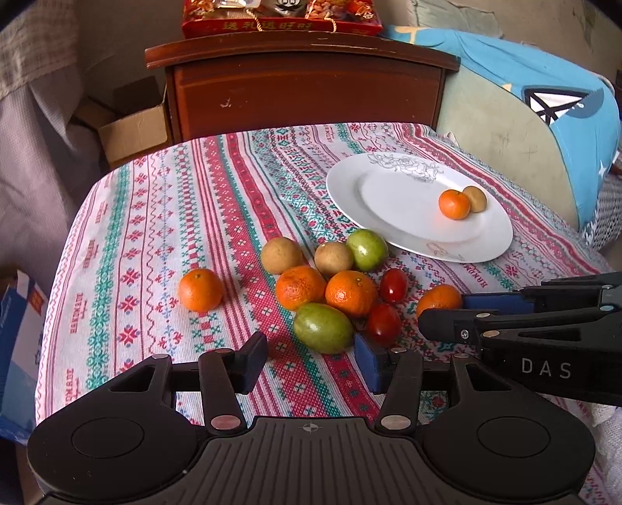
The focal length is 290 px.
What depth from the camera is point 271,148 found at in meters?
0.368

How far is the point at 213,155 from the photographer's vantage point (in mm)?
340

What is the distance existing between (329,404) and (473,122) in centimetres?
50.0

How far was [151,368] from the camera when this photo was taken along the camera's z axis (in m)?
0.083

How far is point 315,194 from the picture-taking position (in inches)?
11.36

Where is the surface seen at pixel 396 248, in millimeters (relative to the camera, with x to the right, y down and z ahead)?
(72, -18, 239)

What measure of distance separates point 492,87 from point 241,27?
0.466 meters

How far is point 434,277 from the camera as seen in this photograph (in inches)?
8.48

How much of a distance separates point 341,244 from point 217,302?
9.6cm

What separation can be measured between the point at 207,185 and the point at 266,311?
0.619 ft

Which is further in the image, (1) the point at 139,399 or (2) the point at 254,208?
(2) the point at 254,208

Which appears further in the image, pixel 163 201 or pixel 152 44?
pixel 152 44

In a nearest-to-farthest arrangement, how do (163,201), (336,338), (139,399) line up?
(139,399)
(336,338)
(163,201)

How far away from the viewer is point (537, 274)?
0.734 feet

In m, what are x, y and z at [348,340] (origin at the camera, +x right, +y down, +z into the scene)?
(0.021, 0.041, 0.162)

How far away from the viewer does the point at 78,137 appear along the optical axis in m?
0.322

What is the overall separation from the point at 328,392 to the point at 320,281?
69mm

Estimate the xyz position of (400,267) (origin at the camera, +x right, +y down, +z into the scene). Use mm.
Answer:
(70, -1, 223)

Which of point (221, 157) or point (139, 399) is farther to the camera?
point (221, 157)

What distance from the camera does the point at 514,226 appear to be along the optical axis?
0.277 meters

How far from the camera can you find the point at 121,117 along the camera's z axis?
1.787 feet

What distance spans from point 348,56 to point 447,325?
38.1cm

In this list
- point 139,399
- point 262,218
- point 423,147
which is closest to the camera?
point 139,399
